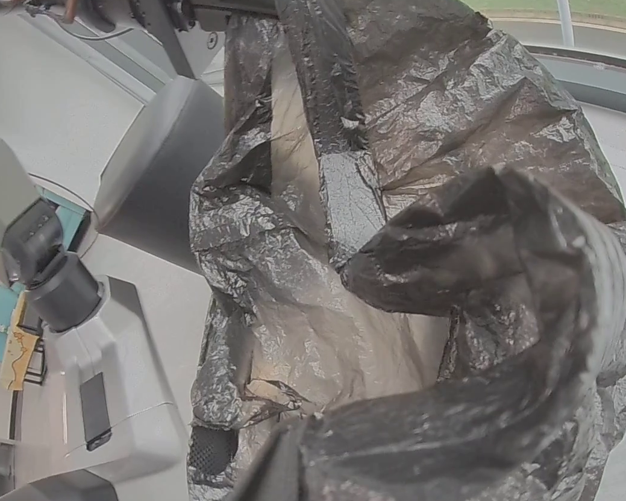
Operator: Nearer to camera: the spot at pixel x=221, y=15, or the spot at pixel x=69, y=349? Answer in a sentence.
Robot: Comparing how far the spot at pixel x=221, y=15 and the spot at pixel x=69, y=349 are from the camera, the nearer is the spot at pixel x=221, y=15.
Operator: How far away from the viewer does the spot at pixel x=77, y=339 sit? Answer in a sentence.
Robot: The camera depth at the spot at pixel x=77, y=339 is 0.294 metres.
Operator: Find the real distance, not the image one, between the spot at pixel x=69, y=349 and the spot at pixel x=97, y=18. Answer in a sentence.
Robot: The actual distance between the spot at pixel x=69, y=349 and the spot at pixel x=97, y=18 is close to 0.331 metres.
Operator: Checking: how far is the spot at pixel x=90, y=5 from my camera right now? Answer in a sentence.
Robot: From the lens, the spot at pixel x=90, y=5 is about 0.126 metres away.
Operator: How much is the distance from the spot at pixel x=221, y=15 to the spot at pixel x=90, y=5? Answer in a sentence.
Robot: Going straight from the spot at pixel x=221, y=15 to the spot at pixel x=90, y=5 covers 0.086 metres.
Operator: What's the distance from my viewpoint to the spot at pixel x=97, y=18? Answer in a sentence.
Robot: The spot at pixel x=97, y=18 is at a depth of 0.135 metres.
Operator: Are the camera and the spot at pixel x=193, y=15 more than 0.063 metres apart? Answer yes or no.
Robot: Yes.
